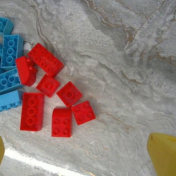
Q: Distance the end effector must still advance to draw level with the blue legos at 2,82?
A: 17.6 centimeters
Q: Distance the end effector must still advance to draw level with the loose red legos at 32,111?
A: 14.2 centimeters
Q: Give me the side offset to the loose red legos at 32,111, measured from the fingertips.
A: left by 7.2 centimeters
Q: left or right of the jaws: the blue legos at 2,82
A: left
